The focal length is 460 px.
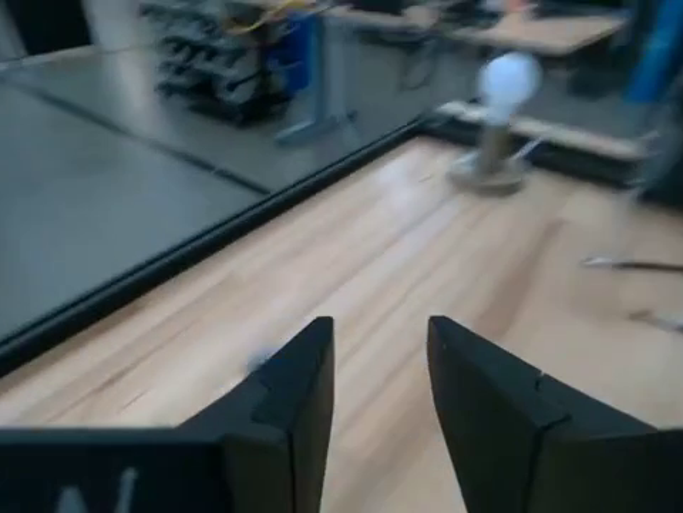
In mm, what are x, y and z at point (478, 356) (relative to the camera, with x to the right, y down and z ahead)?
(24, 18, 81)

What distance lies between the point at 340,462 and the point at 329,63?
282.4 cm

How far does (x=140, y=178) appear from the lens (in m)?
2.398

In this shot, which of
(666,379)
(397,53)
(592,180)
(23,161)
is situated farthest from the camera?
(397,53)

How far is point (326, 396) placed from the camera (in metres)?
0.088

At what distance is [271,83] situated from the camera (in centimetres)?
304.9

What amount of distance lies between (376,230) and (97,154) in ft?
8.649

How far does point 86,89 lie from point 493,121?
3933 mm

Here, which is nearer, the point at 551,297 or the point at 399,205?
the point at 551,297

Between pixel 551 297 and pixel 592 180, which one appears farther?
pixel 592 180

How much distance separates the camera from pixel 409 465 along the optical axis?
0.936 feet

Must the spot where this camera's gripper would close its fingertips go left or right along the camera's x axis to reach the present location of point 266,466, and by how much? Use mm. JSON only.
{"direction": "left", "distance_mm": 18}

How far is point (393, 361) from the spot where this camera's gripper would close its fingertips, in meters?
0.252

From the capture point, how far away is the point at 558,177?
1.983ft

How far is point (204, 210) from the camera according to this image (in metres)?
2.148

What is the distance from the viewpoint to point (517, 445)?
64mm

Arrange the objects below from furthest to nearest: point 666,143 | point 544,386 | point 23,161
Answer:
point 23,161 > point 666,143 > point 544,386

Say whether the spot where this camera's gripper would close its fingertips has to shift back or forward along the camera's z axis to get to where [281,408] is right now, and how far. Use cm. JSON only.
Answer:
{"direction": "back", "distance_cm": 4.6}

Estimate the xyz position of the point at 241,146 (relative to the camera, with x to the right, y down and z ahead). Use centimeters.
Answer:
(-59.6, -65.5, 274.8)

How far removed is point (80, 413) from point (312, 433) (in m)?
0.305

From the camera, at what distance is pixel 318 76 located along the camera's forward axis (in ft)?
9.241

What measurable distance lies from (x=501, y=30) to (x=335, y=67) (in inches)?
51.57

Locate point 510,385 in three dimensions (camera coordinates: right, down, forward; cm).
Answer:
(2.6, 2.0, 7.1)

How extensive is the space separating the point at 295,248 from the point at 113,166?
95.49 inches

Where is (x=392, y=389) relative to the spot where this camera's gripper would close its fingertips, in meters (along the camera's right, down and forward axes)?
(0.026, 0.076, 0.222)

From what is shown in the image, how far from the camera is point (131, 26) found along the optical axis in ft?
14.225

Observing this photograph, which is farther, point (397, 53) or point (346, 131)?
point (397, 53)
